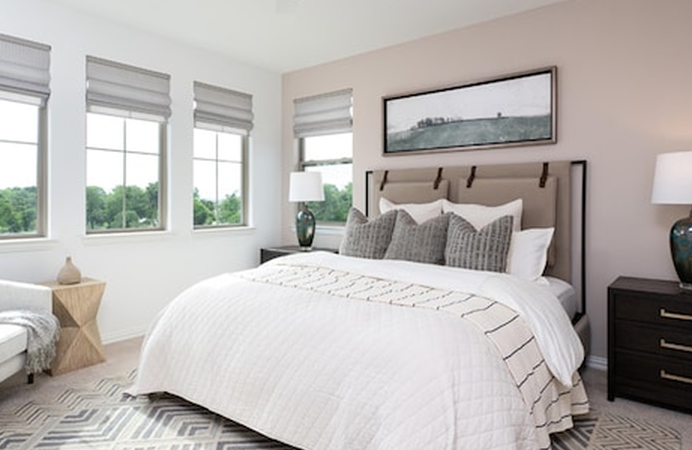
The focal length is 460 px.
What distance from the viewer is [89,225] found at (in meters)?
3.79

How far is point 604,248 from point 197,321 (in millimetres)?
2716

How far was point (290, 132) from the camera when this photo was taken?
521 centimetres

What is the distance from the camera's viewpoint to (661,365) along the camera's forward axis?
2.57 m

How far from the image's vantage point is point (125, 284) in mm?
3970

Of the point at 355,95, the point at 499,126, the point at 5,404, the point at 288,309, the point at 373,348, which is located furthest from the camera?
the point at 355,95

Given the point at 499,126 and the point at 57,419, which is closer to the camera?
the point at 57,419

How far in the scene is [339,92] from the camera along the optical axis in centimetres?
471

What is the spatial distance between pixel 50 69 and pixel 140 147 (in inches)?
35.3

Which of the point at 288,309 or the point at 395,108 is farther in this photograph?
the point at 395,108

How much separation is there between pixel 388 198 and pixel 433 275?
1.68 metres

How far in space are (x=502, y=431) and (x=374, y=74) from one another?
11.7ft

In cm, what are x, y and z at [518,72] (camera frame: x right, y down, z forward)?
(134, -118, 354)

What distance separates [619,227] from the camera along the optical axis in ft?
10.4

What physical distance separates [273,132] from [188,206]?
136 cm

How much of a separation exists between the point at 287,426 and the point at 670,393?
2.10 m

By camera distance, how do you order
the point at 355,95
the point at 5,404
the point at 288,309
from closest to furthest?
the point at 288,309 → the point at 5,404 → the point at 355,95

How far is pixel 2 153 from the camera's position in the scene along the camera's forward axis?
3.35 meters

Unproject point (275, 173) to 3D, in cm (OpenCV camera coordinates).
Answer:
(-79, -59, 524)

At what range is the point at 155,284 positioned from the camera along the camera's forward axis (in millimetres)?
4179

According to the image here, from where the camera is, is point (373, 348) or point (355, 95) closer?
point (373, 348)

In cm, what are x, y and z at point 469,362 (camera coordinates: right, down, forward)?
(45, 50, 169)

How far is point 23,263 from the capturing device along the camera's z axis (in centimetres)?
337
